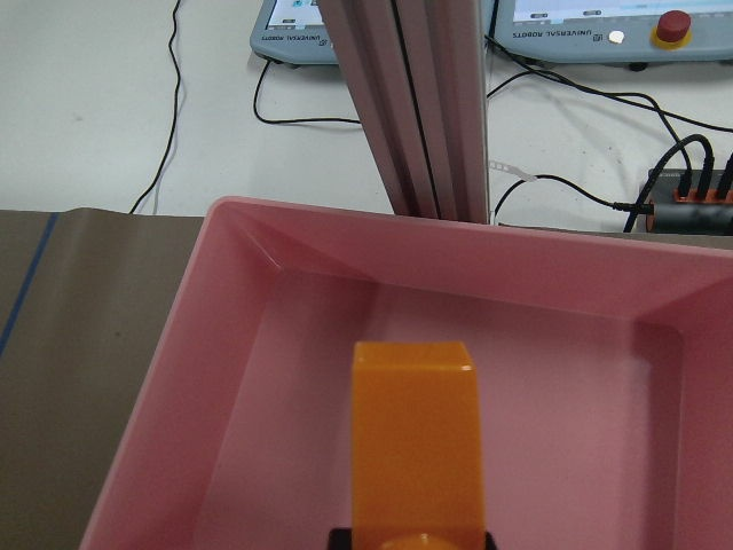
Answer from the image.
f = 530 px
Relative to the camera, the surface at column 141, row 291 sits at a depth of 470 mm.
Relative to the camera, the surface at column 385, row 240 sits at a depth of 343 mm.
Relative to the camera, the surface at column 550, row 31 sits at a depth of 569 mm.
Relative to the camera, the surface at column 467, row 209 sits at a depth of 338 mm.
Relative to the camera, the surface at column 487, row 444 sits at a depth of 351 mm.
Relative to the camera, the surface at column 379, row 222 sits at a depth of 324 mm.
